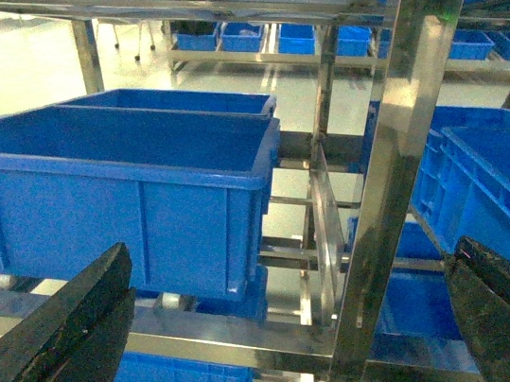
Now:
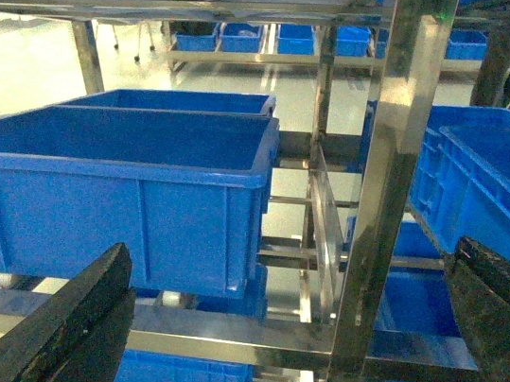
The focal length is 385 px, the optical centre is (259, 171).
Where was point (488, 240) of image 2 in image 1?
[490, 242]
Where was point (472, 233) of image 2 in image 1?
[473, 233]
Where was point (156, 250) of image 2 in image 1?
[156, 251]
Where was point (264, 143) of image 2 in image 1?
[265, 143]
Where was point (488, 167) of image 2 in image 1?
[491, 169]
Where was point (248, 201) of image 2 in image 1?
[248, 203]
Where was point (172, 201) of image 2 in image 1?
[172, 203]
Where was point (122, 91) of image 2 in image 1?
[122, 90]
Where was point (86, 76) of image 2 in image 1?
[86, 75]
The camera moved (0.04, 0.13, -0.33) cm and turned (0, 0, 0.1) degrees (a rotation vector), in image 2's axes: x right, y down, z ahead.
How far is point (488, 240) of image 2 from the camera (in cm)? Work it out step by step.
In image 1: (490, 242)
Lens distortion: small
Without the rotation = (490, 242) rotated by (0, 0, -0.1) degrees = (490, 242)
Parallax in x = 490 - 488 = 2 px, too small to triangulate
Estimated depth ≈ 46.2 cm
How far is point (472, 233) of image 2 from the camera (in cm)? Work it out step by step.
In image 1: (473, 233)
Lens distortion: small
Without the rotation = (473, 233) rotated by (0, 0, -0.1) degrees = (473, 233)
Parallax in x = 473 - 472 = 1 px, too small to triangulate
Estimated depth ≈ 50.4 cm
